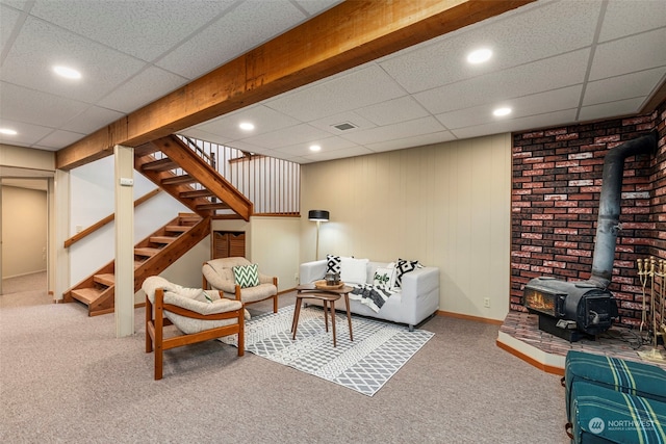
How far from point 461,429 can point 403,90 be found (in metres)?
2.65

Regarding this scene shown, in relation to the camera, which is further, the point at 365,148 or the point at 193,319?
the point at 365,148

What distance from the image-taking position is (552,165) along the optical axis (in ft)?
12.5

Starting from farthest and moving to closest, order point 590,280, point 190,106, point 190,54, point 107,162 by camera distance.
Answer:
point 107,162, point 590,280, point 190,106, point 190,54

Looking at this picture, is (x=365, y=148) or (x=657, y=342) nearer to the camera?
(x=657, y=342)

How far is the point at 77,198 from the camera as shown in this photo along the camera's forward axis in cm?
543

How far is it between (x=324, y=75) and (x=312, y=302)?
368 cm

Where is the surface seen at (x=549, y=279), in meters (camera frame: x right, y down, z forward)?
(2.36, 0.62, 3.36)

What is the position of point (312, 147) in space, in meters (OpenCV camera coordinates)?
(-0.31, -1.15, 4.75)

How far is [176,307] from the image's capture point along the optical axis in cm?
279

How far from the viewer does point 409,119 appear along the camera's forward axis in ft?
11.4

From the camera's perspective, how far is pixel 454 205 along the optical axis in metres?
4.43

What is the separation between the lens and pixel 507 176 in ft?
13.3

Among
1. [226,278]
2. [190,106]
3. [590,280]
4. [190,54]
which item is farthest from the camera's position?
[226,278]

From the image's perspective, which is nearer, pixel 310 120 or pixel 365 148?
pixel 310 120

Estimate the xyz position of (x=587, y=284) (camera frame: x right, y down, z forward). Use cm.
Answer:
(252, 62, 306)

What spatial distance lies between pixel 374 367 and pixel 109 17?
3.24m

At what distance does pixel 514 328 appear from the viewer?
3.41 metres

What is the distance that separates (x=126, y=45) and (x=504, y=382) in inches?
152

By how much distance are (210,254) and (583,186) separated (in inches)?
235

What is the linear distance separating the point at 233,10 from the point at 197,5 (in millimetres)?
191

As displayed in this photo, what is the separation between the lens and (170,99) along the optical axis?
2.91 metres

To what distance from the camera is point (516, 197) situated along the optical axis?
4.04 m
